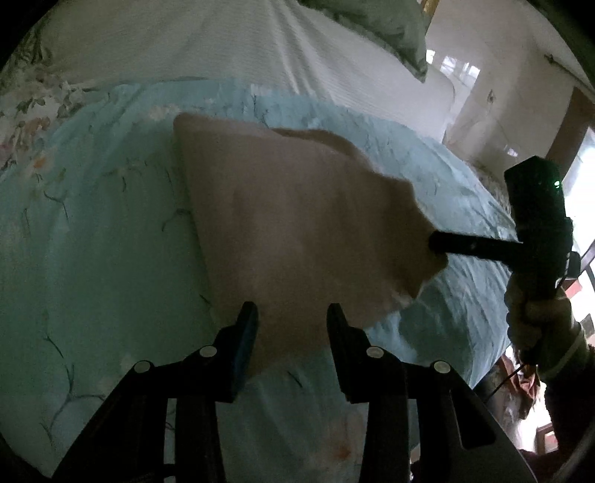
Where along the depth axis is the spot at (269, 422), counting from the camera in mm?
around 116 mm
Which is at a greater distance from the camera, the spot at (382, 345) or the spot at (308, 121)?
the spot at (308, 121)
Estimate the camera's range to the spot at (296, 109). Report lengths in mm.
around 441 mm
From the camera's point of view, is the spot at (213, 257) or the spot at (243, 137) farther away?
the spot at (243, 137)
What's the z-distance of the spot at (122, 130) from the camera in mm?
around 249 mm
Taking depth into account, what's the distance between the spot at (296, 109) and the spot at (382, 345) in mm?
around 480 mm
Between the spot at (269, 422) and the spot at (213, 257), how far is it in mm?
around 120 mm
